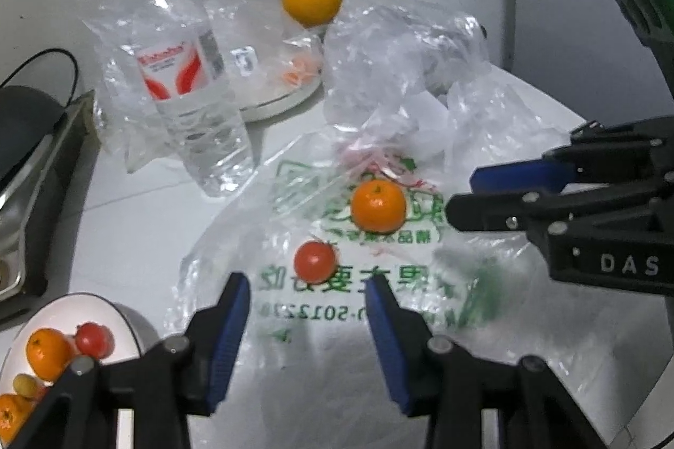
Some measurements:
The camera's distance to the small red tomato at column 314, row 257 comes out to 20.9 cm.
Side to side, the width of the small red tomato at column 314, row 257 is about 2.9 cm.
